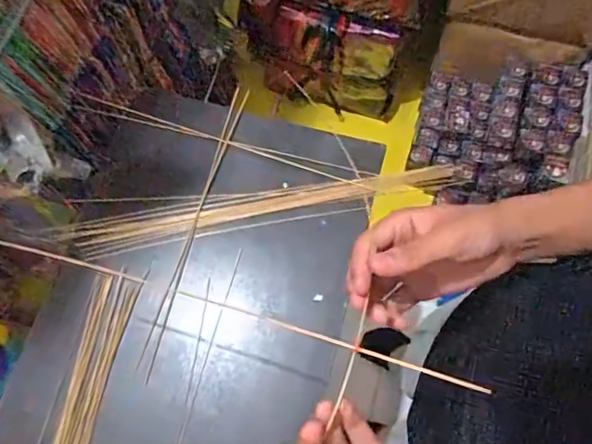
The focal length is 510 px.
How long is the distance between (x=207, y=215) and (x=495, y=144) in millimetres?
899

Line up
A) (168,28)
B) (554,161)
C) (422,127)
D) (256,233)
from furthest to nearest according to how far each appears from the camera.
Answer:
1. (422,127)
2. (554,161)
3. (168,28)
4. (256,233)

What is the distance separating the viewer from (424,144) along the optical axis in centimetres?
139.6

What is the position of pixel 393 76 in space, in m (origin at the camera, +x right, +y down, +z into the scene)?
(0.286, -0.425, 1.487)

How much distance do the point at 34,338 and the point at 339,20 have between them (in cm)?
111.4

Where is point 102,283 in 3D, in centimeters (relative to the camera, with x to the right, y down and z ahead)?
(-25.8, 8.2, 67.9)

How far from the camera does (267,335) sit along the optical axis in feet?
2.196

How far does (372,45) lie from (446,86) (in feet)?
0.985

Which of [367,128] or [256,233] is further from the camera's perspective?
[367,128]

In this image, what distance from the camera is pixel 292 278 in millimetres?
710

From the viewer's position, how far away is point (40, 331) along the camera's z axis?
1309 mm

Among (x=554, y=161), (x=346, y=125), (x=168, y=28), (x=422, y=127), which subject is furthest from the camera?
(x=346, y=125)

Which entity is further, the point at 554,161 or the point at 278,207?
the point at 554,161

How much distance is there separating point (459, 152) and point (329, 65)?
43.1 centimetres

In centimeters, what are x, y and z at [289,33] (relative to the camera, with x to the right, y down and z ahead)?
(-1.7, -50.3, 136.0)

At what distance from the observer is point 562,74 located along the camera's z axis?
1318mm

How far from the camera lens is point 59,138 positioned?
32.72 inches

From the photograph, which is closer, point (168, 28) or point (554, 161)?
point (168, 28)

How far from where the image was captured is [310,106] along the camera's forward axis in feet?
5.272

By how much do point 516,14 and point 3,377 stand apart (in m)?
1.540

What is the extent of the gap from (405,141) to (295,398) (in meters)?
1.186

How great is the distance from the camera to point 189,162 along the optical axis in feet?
3.083

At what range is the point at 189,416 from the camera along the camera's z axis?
0.636 metres
